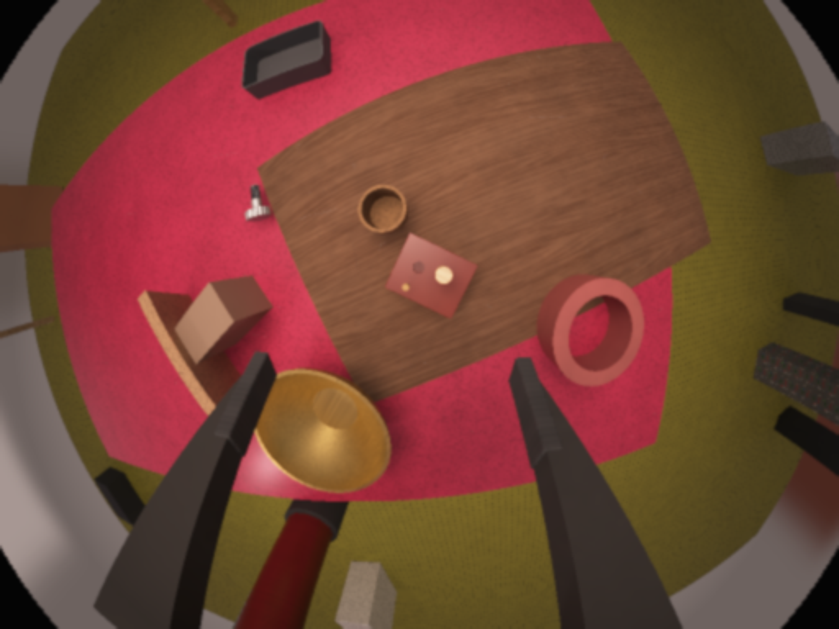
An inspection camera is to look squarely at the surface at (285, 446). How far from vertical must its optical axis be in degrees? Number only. 60
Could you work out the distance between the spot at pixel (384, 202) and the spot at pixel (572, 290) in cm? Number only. 20
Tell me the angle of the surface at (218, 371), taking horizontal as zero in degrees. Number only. 72
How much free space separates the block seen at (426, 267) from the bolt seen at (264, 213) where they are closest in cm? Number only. 15
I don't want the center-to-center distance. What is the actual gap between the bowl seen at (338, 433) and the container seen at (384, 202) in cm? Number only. 13
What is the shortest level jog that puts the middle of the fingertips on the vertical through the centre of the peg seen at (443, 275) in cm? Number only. 4
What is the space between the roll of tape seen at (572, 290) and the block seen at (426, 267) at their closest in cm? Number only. 8
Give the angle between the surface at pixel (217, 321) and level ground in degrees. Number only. 1
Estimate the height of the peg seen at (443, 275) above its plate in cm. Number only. 3
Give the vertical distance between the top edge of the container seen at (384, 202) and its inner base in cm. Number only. 3
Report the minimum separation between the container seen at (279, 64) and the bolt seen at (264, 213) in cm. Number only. 12
